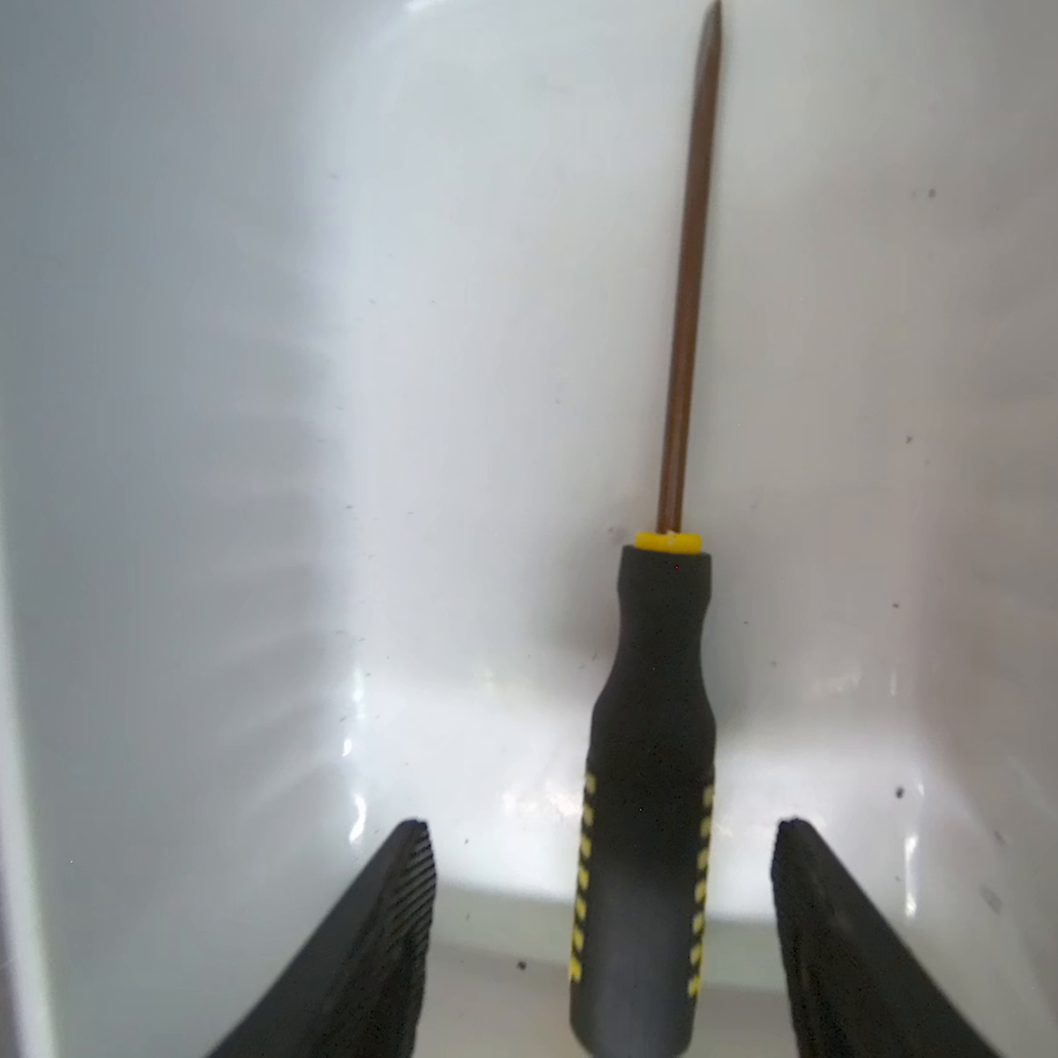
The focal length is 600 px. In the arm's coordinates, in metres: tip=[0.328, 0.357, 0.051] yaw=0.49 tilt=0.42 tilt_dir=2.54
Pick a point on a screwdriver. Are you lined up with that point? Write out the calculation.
Screwdriver: at (636, 945)
Spot straight below the gripper: (626, 800)
Offset right in the picture ~ 0.003 m
Offset up in the picture ~ -0.024 m
Picture right, in the arm's axes = (cos(yaw), sin(yaw)) = (cos(0.49), sin(0.49)) = (0.882, 0.471)
Picture up, in the arm's axes = (-sin(yaw), cos(yaw)) = (-0.471, 0.882)
Move = offset right * picture right + offset up * picture up = 0.003 * (0.882, 0.471) + (-0.024) * (-0.471, 0.882) = (0.014, -0.020) m
Target = tip + move = (0.328, 0.357) + (0.014, -0.020) = (0.342, 0.337) m
Length of the move = sqrt(0.014**2 + (-0.020)**2) = 0.024 m
Lined up (within 0.02 m)? 0.024 >= 0.02, so no
